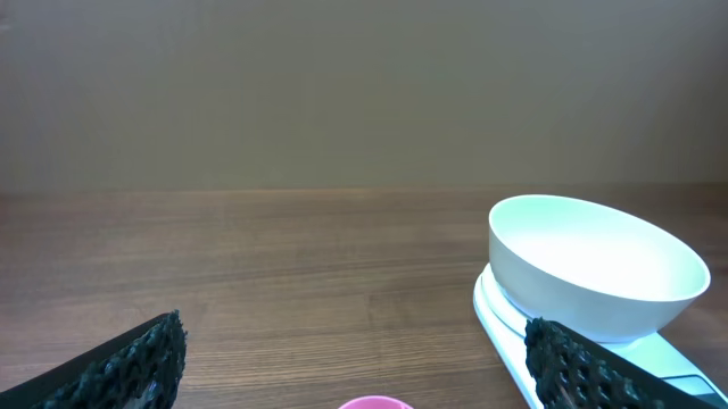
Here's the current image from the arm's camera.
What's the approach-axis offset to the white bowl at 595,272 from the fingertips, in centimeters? It's 22.9 centimeters.
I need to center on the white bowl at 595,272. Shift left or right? I'd say right.
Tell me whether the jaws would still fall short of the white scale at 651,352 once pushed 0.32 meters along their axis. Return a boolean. false
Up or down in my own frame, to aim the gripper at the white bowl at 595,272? You'd move down.
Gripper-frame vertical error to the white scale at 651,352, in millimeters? Shift 174 millimeters down.
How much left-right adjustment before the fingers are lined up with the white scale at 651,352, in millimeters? 241 millimeters right, more or less.
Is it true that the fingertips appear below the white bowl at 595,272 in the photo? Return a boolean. True.
